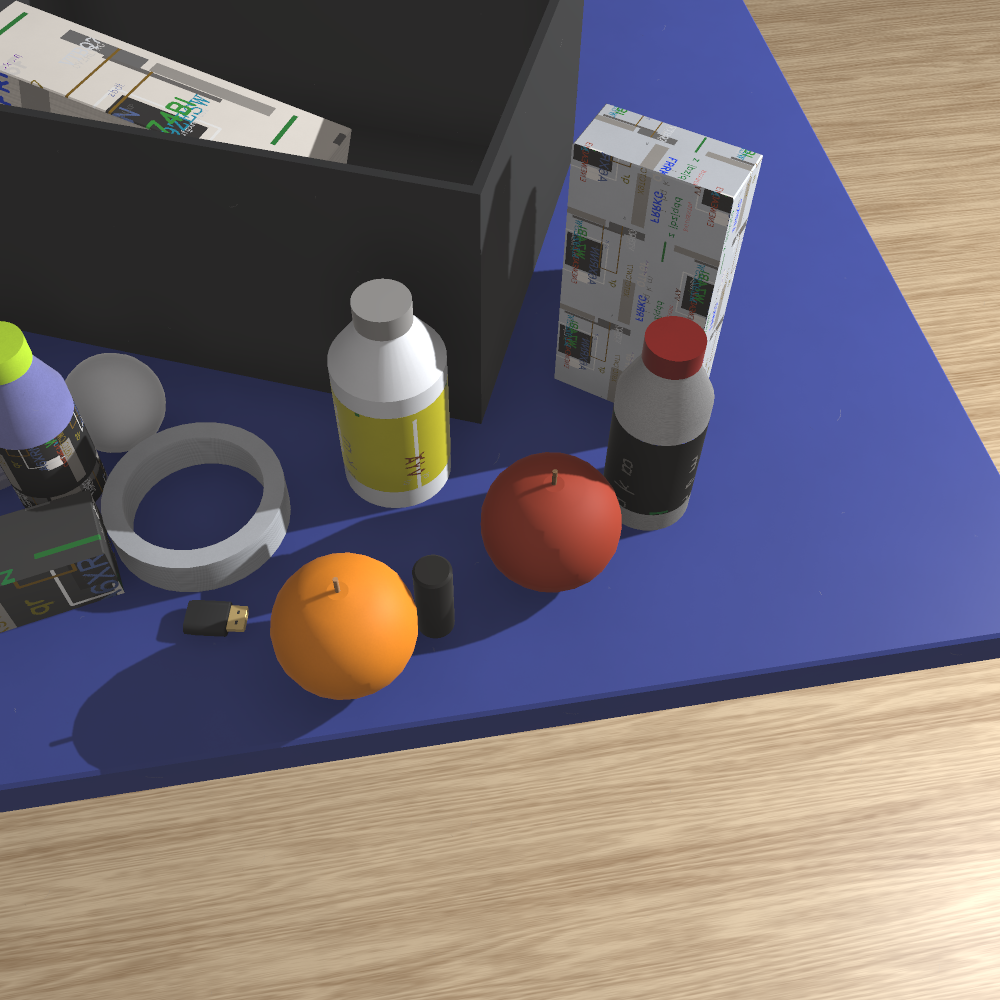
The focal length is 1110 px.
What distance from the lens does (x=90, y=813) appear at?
4.390ft

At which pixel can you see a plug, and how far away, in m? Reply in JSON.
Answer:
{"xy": [214, 618], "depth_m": 0.576}

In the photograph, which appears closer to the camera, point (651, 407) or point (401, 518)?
point (651, 407)

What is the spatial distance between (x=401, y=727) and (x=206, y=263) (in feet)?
0.90

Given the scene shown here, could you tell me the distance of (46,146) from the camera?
573 millimetres

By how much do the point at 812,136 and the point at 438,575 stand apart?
0.50m

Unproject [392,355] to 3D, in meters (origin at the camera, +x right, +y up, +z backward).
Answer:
(-0.053, 0.071, -0.547)

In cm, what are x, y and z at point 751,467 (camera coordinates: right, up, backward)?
(14.7, 1.9, -64.9)

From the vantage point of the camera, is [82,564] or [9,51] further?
[9,51]

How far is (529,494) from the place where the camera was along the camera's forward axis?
21.79 inches

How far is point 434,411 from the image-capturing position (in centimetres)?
57.9

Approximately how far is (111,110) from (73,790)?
1.223 ft

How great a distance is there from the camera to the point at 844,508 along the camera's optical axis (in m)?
0.63

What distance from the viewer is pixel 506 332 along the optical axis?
68.6 centimetres

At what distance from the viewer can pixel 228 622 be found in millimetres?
577

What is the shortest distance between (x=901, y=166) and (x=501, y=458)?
1.72 meters

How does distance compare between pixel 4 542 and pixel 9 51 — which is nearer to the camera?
pixel 4 542

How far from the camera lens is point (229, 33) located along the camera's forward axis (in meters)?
0.80
